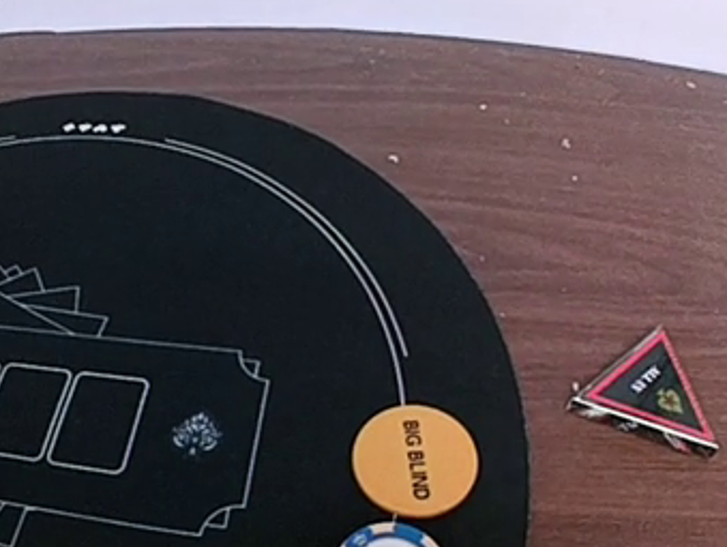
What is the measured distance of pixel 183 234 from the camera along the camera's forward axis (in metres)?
0.356

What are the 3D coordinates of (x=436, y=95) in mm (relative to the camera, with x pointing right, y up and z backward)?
(48, 116, -465)

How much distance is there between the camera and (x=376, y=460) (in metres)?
0.270

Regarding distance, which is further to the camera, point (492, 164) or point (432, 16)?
point (432, 16)

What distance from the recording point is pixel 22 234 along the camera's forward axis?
0.351 meters

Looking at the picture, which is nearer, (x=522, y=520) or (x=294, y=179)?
(x=522, y=520)

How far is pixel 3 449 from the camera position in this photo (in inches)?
10.39

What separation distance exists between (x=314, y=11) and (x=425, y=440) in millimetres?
364

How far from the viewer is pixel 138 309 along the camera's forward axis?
320 millimetres

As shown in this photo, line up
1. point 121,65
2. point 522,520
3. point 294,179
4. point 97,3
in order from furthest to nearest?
point 97,3 → point 121,65 → point 294,179 → point 522,520

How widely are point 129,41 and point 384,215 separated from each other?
0.870ft

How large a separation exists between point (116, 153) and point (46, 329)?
13.3 cm

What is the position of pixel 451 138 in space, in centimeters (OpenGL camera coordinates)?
(5.3, 8.1, -43.1)

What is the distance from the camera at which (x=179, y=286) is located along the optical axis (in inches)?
13.06

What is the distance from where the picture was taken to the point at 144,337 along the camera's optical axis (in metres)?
0.309

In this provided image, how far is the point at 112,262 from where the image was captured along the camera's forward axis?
1.116 ft

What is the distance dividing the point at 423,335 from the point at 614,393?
87 millimetres

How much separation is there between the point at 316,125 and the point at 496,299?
0.162 m

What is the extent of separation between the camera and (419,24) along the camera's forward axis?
53.0 cm

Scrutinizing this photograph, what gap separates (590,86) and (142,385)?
1.214 ft

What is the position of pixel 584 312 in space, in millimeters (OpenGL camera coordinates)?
(106, -17, -340)

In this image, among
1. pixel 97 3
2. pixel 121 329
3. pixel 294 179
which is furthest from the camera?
pixel 97 3

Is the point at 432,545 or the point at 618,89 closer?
the point at 432,545
